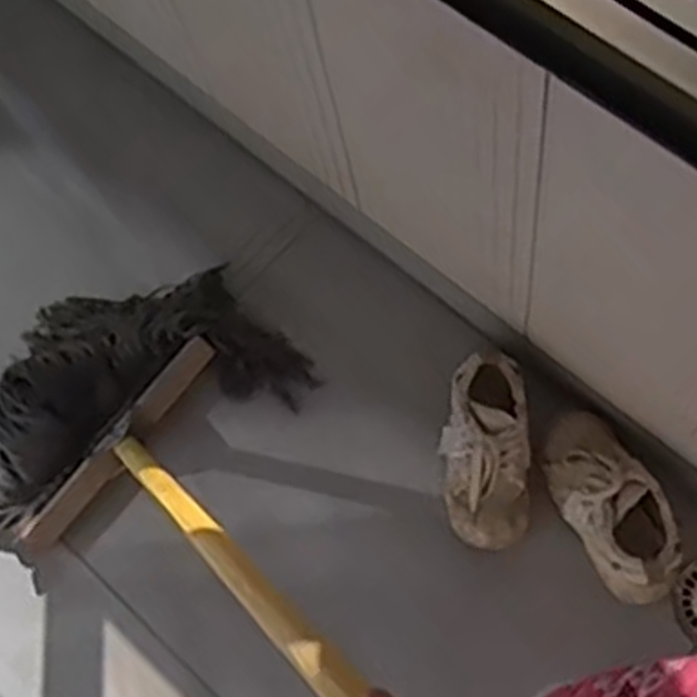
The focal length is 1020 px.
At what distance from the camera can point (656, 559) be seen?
128.0cm

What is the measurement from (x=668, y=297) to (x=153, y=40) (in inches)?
41.53

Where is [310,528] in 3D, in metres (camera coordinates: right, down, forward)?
(-0.054, 0.259, 1.490)

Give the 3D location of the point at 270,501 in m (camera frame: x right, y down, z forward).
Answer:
(-0.112, 0.220, 1.497)

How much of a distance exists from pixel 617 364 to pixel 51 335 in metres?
0.855

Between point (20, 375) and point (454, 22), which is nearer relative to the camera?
point (454, 22)

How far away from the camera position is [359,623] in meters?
1.480

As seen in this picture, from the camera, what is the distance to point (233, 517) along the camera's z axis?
150.3 centimetres

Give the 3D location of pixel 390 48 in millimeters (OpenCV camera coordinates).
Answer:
(42, -298, 1004)

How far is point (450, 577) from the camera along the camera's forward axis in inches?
56.61

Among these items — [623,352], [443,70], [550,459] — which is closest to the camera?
[443,70]

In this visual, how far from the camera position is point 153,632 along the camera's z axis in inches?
55.97

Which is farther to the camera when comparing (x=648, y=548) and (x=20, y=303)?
(x=20, y=303)

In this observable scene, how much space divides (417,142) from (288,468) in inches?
22.00

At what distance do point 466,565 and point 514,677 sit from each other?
6.47 inches

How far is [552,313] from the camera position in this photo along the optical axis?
1.248 metres

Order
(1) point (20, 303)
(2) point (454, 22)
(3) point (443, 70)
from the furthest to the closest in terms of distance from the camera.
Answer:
(1) point (20, 303) → (3) point (443, 70) → (2) point (454, 22)

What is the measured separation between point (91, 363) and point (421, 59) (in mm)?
775

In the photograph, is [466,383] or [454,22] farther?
[466,383]

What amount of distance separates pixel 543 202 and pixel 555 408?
20.47 inches

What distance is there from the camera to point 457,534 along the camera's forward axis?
1397 mm

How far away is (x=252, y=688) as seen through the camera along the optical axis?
4.541 ft

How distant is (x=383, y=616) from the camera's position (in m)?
1.472
